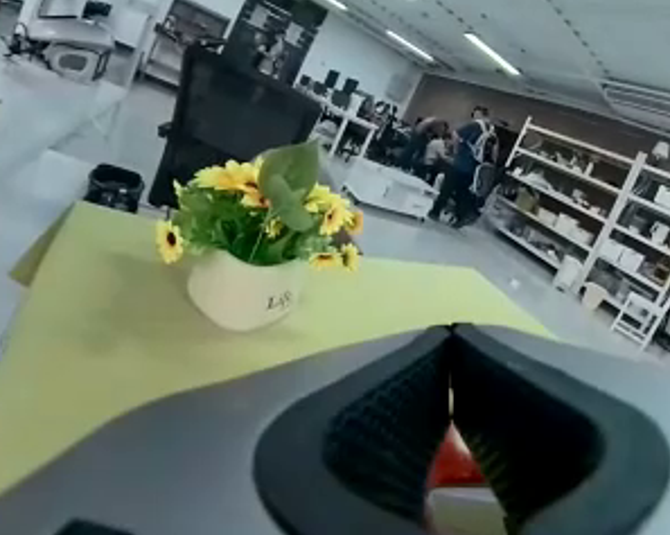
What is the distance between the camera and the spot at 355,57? 4.22 m
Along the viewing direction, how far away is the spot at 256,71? 0.98 m
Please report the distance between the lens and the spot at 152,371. 0.31 m
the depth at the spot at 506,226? 4.46 m
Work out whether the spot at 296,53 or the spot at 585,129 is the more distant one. the spot at 296,53
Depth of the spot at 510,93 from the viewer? 4.04 m
